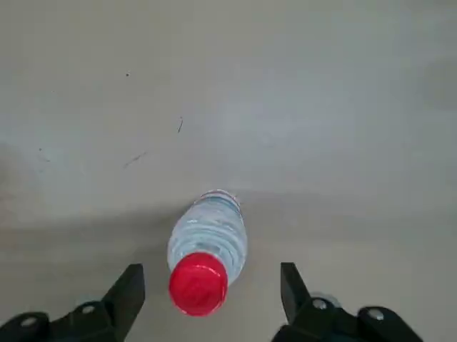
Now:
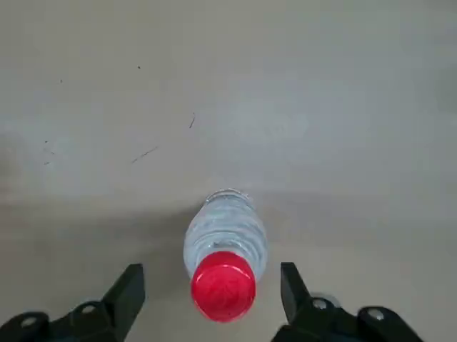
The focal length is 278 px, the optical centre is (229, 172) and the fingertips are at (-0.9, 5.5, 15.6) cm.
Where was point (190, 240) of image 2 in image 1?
[172, 242]
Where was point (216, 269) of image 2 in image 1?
[190, 269]
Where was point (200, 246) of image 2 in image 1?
[182, 248]
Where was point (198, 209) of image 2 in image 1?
[185, 210]
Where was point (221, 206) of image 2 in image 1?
[204, 209]
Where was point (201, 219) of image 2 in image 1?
[183, 221]
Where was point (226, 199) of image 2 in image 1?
[210, 202]
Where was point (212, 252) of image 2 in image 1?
[189, 254]
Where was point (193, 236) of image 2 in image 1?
[175, 238]
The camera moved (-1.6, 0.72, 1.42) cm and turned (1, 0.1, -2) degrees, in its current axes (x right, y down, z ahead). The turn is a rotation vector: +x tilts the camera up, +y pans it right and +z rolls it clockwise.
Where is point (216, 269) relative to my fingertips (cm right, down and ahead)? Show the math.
Same point in image 1: (190, 269)
Lens distortion: small
Corrected for the turn = (190, 269) rotated by (-1, -0.1, 2) degrees = (186, 273)
Parallax in x = 186 - 216 = -30 px
Pixels from centre = 186 - 229 = -43 px
Depth = (focal length × move right - pixels from centre × move ahead) / parallax = (278 × (-1.6) - (-43) × 1.42) / (-30) = (-444.8 - (-61.06)) / (-30) = -383.74 / (-30) = 12.8 cm
Right of the camera = (x - centre x) × depth / focal length = (216 - 229) × 12.8 / 278 = -0.6 cm
Down from the camera = (y - centre y) × depth / focal length = (269 - 172) × 12.8 / 278 = 4.5 cm
From the fingertips = (right, down, depth) - fingertips = (-0.6, 4.5, 12.8) - (-0.9, 5.5, 15.6) = (0.3, -1.0, -2.8) cm
Would the fingertips close on that exact spot? maybe
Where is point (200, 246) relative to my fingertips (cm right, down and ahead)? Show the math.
Same point in image 1: (182, 248)
Lens distortion: small
Corrected for the turn = (182, 248) rotated by (-1, -0.1, 2) degrees = (179, 252)
Parallax in x = 179 - 200 = -21 px
Pixels from centre = 179 - 229 = -50 px
Depth = (focal length × move right - pixels from centre × move ahead) / parallax = (278 × (-1.6) - (-50) × 1.42) / (-21) = (-444.8 - (-71)) / (-21) = -373.8 / (-21) = 17.8 cm
Right of the camera = (x - centre x) × depth / focal length = (200 - 229) × 17.8 / 278 = -1.9 cm
Down from the camera = (y - centre y) × depth / focal length = (246 - 172) × 17.8 / 278 = 4.7 cm
From the fingertips = (right, down, depth) - fingertips = (-1.9, 4.7, 17.8) - (-0.9, 5.5, 15.6) = (-1.0, -0.8, 2.2) cm
Would the fingertips close on that exact spot? no
